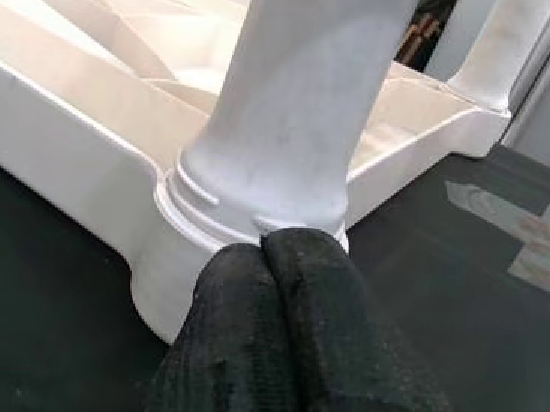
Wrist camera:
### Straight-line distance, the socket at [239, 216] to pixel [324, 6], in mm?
45 millimeters

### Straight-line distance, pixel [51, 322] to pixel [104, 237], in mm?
29 millimeters

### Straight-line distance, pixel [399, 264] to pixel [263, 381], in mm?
205 millimeters

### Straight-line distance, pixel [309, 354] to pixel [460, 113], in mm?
333 millimeters

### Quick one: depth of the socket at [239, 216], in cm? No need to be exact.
13 centimeters

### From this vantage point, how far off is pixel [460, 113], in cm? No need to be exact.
37 centimeters

